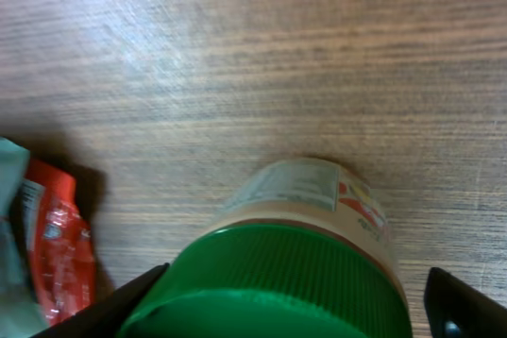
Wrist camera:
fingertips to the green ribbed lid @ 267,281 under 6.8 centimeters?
Yes

